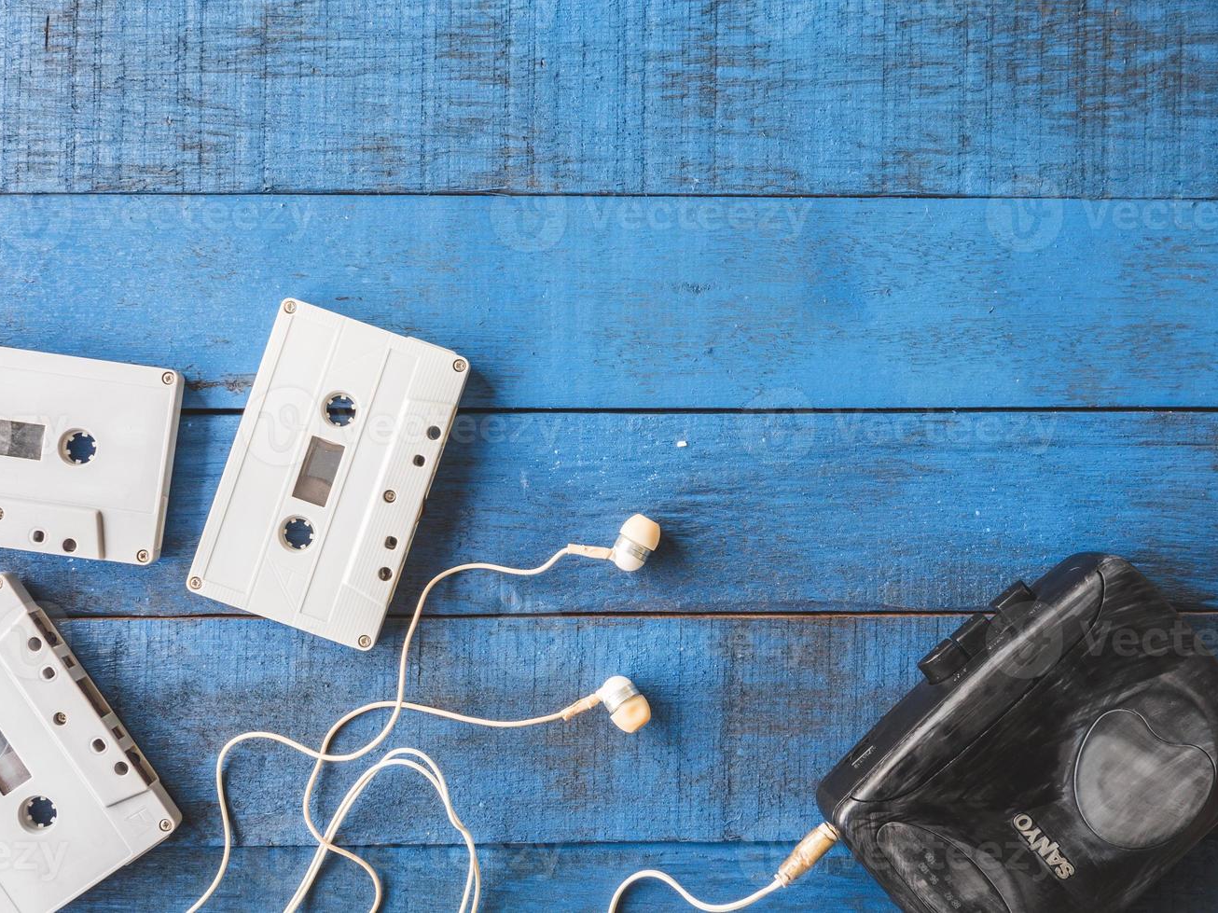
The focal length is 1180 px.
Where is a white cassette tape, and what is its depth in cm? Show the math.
Location: (329, 475)
Endpoints: (277, 620), (378, 329)
Size in pixels = sqrt((378 - 277)**2 + (620 - 329)**2) = 308 px
Physical size ~ 10.2 cm
Depth = focal length * physical size / size in pixels = 1180 * 10.2 / 308 = 39.1 cm
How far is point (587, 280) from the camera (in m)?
0.396
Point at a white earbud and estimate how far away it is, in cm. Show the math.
Location: (625, 545)
Endpoints: (567, 553), (659, 533)
Size in pixels = sqrt((659 - 567)**2 + (553 - 533)**2) = 94 px
Physical size ~ 3.0 cm
Depth = focal length * physical size / size in pixels = 1180 * 3.0 / 94 = 37.7 cm
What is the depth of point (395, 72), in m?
0.397
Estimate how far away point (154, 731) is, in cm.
39.8
